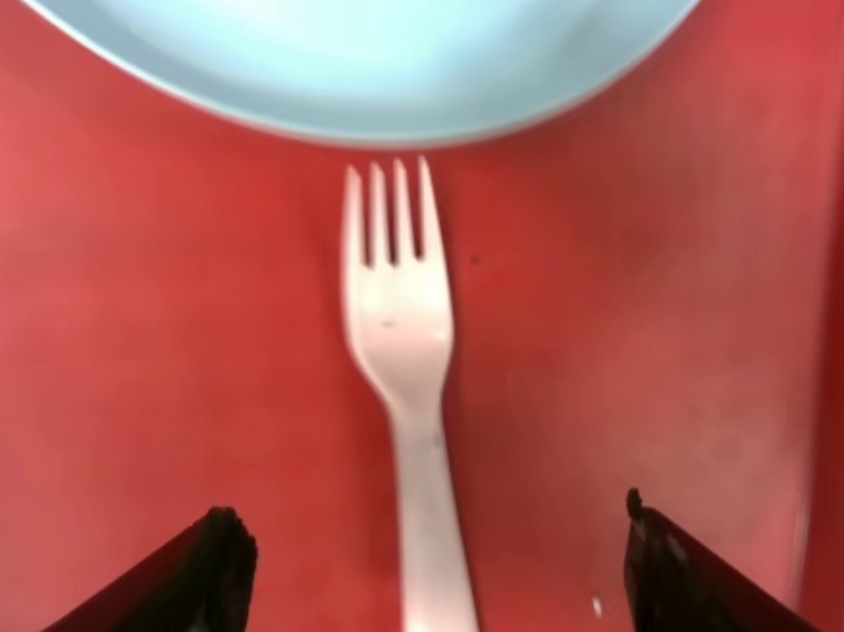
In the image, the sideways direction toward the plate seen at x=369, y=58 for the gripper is left.
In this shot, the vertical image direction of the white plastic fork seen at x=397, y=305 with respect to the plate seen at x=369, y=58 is down.
